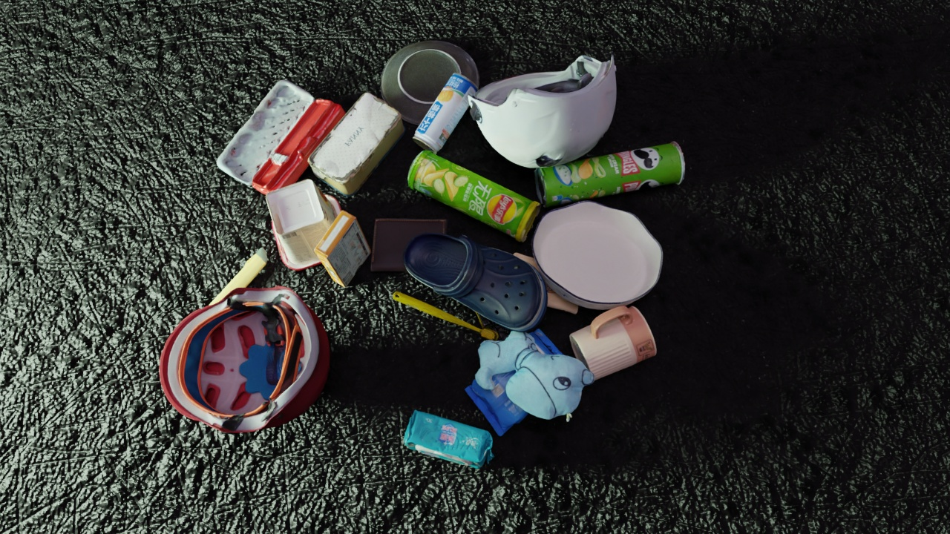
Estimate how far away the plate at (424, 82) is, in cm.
122.1
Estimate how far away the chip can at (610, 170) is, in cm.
112.8
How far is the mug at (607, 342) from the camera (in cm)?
102.1
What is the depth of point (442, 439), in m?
0.962
